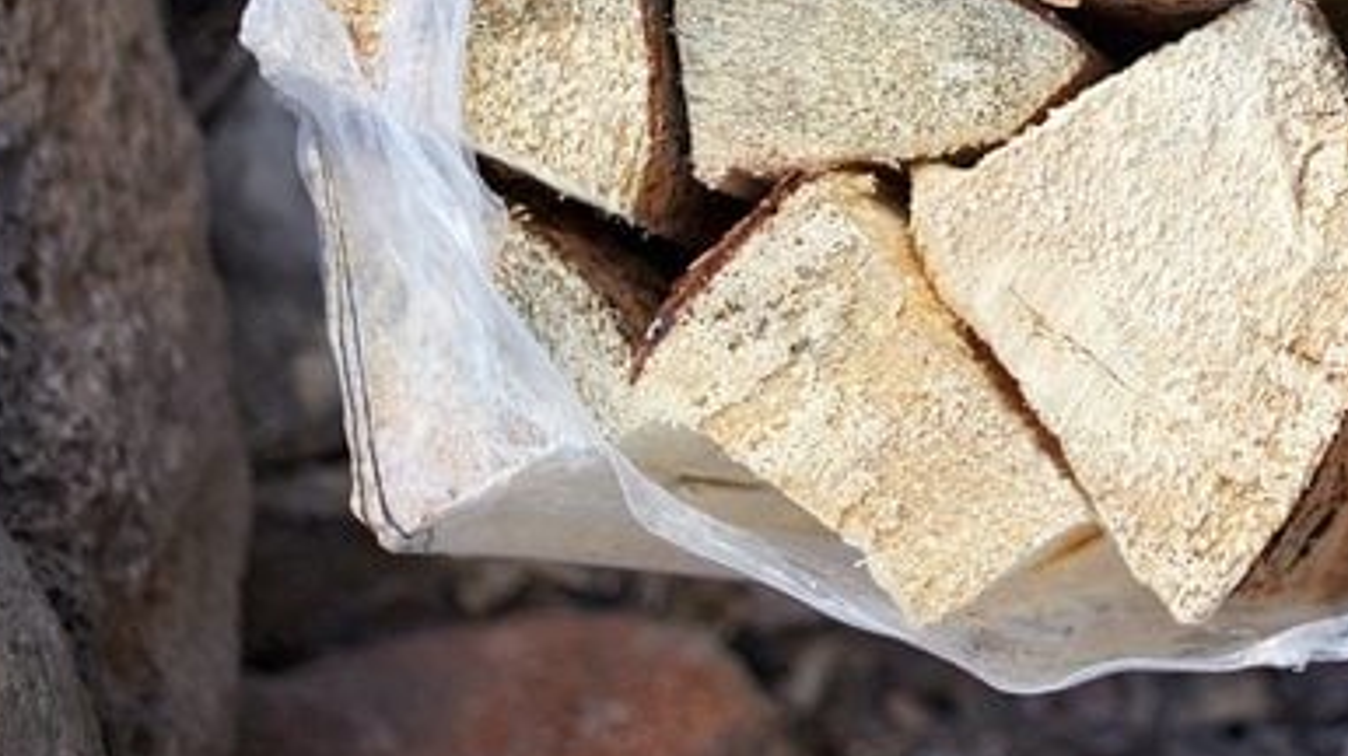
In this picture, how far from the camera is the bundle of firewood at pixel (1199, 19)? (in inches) Around 29.7 inches.
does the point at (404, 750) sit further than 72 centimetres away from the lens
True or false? True.
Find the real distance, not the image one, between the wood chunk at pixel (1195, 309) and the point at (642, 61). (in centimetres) Around 11.5 centimetres.
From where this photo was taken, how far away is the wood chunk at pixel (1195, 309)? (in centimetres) Around 71.8 centimetres.
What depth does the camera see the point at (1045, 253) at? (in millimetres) Around 722 millimetres.
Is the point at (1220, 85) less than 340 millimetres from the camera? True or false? False.
